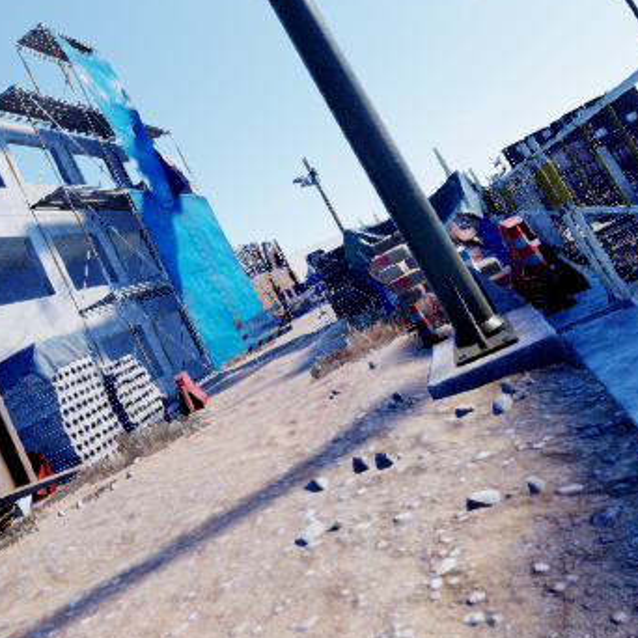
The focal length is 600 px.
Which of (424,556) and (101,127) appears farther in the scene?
(101,127)

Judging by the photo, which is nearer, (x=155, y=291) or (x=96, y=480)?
(x=96, y=480)

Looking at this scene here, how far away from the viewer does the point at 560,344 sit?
179 inches

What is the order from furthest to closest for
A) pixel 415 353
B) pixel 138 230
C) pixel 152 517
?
pixel 138 230 > pixel 415 353 > pixel 152 517

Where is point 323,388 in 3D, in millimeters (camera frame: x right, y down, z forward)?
(-1, 827, 7610)

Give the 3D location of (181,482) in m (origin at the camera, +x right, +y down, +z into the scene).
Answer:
(-1.56, 1.78, 6.71)

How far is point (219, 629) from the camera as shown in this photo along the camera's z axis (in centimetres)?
291

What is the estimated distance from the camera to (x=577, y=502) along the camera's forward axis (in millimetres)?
2611

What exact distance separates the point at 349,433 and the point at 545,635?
2973 mm

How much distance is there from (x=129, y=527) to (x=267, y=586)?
3481mm

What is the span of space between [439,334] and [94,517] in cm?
463

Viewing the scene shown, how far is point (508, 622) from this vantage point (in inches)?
83.9

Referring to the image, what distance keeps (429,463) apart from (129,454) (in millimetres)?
8106

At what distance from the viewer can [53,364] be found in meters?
10.8

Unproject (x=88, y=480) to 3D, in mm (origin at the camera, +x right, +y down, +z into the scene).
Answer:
(-3896, 2689, 9896)

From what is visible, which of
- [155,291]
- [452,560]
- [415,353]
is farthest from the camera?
[155,291]

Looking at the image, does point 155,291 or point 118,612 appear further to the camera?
point 155,291

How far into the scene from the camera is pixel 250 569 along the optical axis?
3406mm

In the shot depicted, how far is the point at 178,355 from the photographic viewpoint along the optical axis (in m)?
32.2

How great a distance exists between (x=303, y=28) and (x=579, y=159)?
64.2 m

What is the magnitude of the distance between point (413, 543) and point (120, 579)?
2.44 meters

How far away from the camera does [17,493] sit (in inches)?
237

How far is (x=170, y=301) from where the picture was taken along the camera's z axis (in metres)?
25.5
